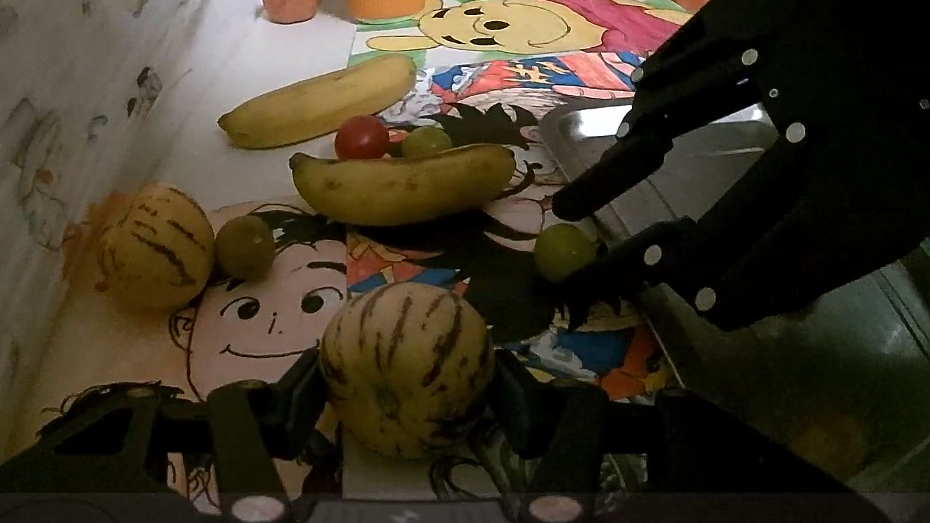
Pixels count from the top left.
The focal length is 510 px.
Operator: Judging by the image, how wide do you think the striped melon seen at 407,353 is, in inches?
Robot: 1.8
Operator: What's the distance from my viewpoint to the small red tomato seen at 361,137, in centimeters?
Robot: 26.7
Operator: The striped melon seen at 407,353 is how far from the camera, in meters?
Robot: 0.127
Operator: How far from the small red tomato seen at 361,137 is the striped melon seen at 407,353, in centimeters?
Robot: 16.6
